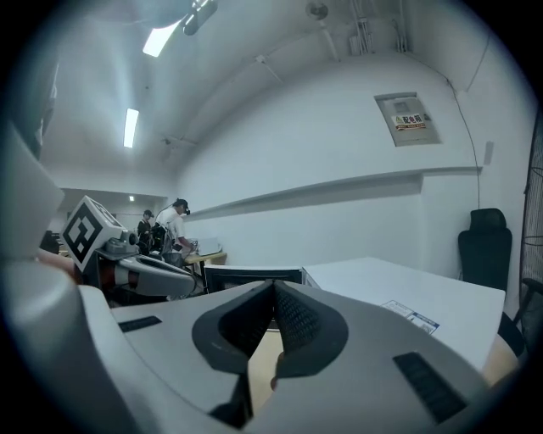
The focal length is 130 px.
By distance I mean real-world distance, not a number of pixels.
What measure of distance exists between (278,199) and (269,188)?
167mm

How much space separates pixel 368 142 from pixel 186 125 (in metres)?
3.046

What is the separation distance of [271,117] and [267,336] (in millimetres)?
1959

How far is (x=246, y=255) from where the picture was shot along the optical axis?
173.6cm

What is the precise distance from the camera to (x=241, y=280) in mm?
410

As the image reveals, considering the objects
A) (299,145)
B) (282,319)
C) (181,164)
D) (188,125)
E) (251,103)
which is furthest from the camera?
(181,164)

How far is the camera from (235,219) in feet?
6.135

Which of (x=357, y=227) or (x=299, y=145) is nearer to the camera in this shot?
(x=357, y=227)

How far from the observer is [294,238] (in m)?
1.333

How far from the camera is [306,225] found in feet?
4.142

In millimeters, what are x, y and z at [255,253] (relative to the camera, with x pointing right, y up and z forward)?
(-227, -459, 1639)

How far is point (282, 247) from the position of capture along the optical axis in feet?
4.660

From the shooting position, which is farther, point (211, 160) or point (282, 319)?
point (211, 160)

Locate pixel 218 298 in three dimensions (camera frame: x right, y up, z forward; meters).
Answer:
(-0.035, -0.052, 0.071)

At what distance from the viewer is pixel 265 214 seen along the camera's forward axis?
1.551 meters

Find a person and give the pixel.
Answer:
[176,222]

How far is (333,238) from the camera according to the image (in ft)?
3.654

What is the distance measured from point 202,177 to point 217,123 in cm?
114.0
